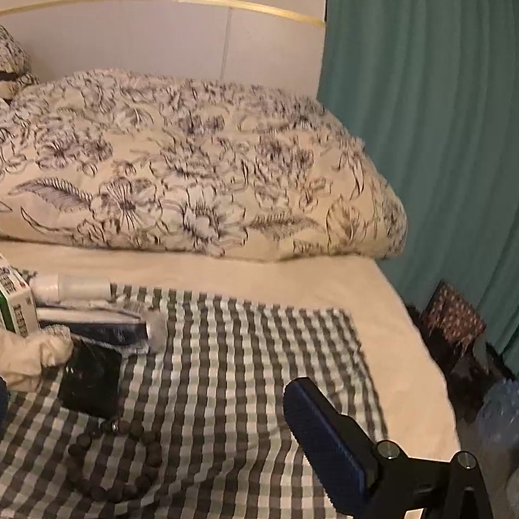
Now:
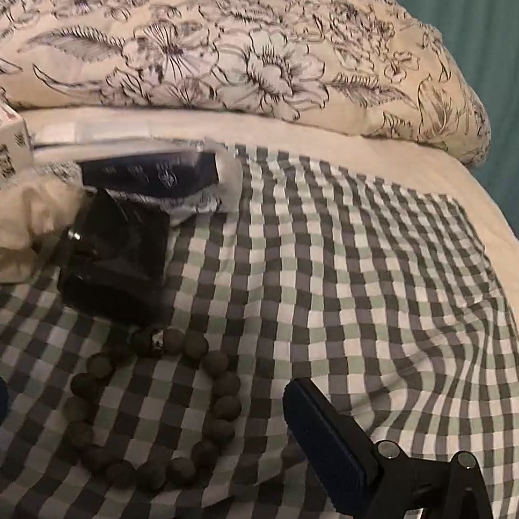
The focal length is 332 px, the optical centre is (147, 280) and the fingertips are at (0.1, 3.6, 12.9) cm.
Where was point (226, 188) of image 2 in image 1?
[153, 339]
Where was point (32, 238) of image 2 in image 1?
[42, 369]
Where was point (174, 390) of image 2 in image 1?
[125, 452]
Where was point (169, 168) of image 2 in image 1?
[120, 331]
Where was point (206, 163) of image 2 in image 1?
[140, 329]
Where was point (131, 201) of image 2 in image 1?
[98, 346]
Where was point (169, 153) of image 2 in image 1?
[119, 323]
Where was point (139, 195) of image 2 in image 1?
[103, 342]
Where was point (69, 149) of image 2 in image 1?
[60, 312]
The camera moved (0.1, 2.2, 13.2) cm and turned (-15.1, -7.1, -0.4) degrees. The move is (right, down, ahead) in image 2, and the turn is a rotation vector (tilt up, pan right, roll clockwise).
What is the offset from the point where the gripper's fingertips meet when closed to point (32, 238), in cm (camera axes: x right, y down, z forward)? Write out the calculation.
Match in image 1: (42, 369)
Lens distortion: too large to triangulate
Estimated depth: about 15.8 cm
Right of the camera: about -5.7 cm
Down from the camera: about -2.1 cm
Offset = (right, down, depth) - fingertips = (-5.7, -2.1, 15.8) - (0.1, 3.6, 12.9) = (-5.8, -5.7, 2.9) cm
Between the fingers? no
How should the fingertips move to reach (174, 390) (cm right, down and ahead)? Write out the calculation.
Match in image 1: (125, 452)
Lens distortion: too large to triangulate
Estimated depth: about 14.3 cm
Right of the camera: about 1.2 cm
Down from the camera: about 4.9 cm
Offset = (right, down, depth) - fingertips = (1.2, 4.9, 14.3) - (0.1, 3.6, 12.9) = (1.1, 1.3, 1.4) cm
Between the fingers? maybe
